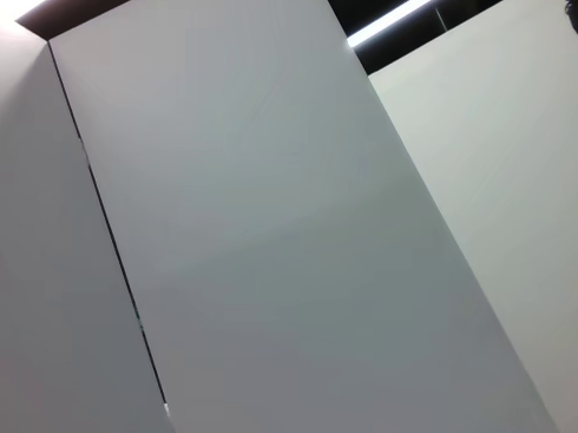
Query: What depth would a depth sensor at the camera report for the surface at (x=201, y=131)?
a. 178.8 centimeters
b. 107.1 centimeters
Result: b
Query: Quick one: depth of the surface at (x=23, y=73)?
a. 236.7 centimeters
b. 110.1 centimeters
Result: b
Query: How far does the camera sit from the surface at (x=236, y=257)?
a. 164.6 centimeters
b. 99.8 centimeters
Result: b
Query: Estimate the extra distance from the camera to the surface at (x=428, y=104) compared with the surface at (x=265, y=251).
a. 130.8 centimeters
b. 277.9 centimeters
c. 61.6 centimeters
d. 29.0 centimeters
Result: a
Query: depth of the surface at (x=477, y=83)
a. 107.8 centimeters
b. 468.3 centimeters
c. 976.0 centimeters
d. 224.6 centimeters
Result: d
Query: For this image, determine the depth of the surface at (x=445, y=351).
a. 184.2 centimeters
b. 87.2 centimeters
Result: b
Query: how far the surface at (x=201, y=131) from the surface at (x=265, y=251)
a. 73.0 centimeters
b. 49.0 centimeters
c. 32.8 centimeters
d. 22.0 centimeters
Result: d
